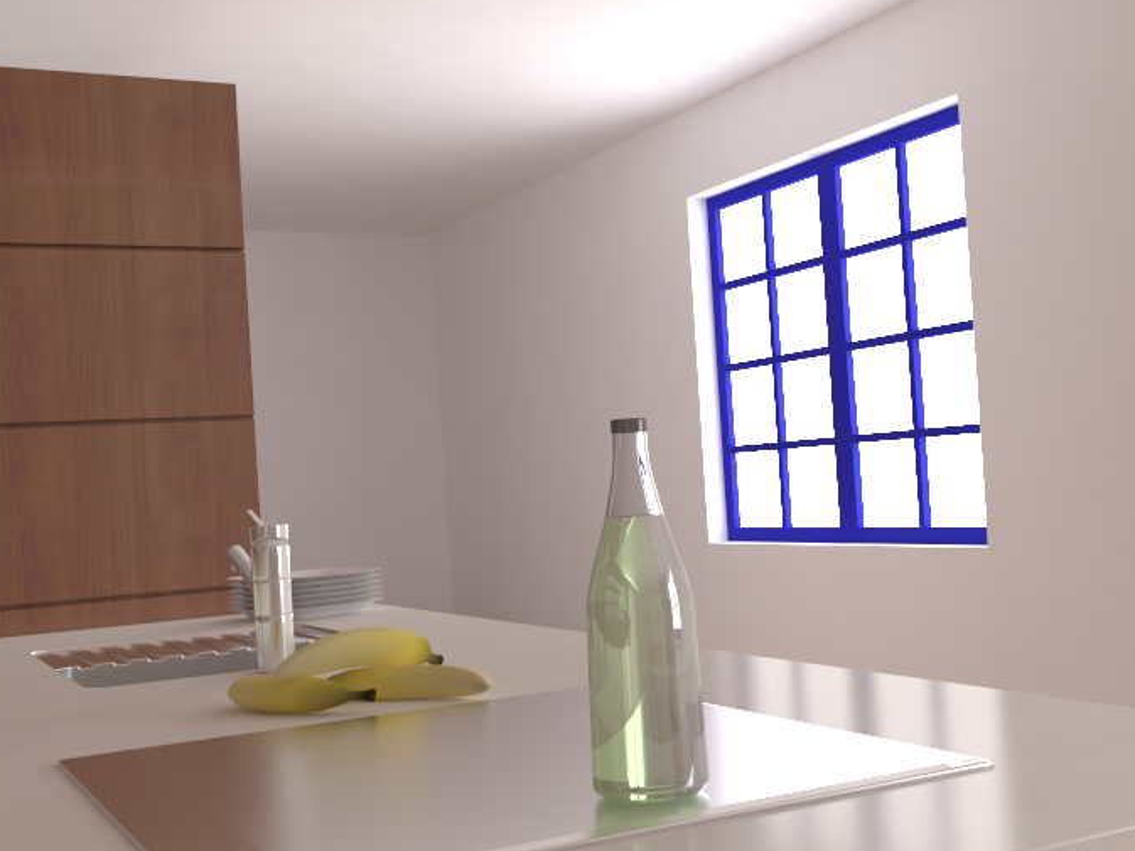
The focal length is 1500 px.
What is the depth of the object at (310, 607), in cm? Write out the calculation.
Endpoints: (229, 596), (374, 602)
Real span ≈ 24.9 cm
Apparent span = sqrt((374 - 229)^2 + (602 - 596)^2) = 145 px
Depth = focal length * real span / apparent span = 1500 * 24.9 / 145 = 257.6 cm
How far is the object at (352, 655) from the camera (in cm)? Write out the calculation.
Endpoints: (272, 673), (432, 653)
Real span ≈ 15.6 cm
Apparent span = sqrt((432 - 272)^2 + (673 - 653)^2) = 161 px
Depth = focal length * real span / apparent span = 1500 * 15.6 / 161 = 145.3 cm
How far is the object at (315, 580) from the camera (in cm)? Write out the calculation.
Endpoints: (230, 587), (382, 581)
Real span ≈ 26.1 cm
Apparent span = sqrt((382 - 230)^2 + (587 - 581)^2) = 152 px
Depth = focal length * real span / apparent span = 1500 * 26.1 / 152 = 257.6 cm
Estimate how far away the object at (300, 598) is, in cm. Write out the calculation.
Endpoints: (228, 596), (382, 595)
Real span ≈ 26.3 cm
Apparent span = sqrt((382 - 228)^2 + (596 - 595)^2) = 154 px
Depth = focal length * real span / apparent span = 1500 * 26.3 / 154 = 256.2 cm
